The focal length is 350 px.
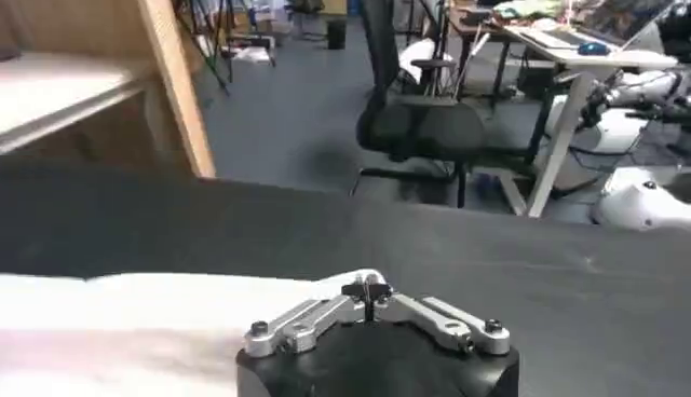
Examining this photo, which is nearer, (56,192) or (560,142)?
(56,192)

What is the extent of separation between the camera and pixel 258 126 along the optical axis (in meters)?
2.733

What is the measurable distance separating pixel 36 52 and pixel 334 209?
1399 millimetres

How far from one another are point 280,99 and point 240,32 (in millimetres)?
2089

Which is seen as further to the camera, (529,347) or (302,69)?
(302,69)

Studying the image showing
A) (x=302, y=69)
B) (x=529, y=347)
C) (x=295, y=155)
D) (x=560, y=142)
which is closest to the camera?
(x=529, y=347)

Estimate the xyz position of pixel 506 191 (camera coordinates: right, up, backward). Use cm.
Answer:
(85.4, 6.2, -188.5)

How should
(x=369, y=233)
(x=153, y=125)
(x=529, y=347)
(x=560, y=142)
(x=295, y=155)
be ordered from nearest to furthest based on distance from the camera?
(x=529, y=347)
(x=369, y=233)
(x=153, y=125)
(x=560, y=142)
(x=295, y=155)

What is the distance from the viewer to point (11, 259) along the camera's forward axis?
0.363 meters

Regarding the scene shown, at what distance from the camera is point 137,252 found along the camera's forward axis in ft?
1.224

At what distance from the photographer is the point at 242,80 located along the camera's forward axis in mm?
3694

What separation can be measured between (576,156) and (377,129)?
4.957 ft

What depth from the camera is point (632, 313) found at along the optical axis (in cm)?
31.3

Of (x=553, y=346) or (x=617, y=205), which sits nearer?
(x=553, y=346)

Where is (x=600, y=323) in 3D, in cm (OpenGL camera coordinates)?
(22.2, -10.6, -30.5)

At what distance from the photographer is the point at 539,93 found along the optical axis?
3.164 metres

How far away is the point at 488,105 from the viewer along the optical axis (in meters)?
3.062

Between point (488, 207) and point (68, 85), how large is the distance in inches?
69.27

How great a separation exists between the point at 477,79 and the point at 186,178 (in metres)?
3.551

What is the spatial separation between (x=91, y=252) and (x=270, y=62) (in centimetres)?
435.2

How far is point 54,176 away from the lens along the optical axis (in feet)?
1.648

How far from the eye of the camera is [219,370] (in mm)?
237

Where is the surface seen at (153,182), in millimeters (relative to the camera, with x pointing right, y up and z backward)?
(-273, 28, -491)
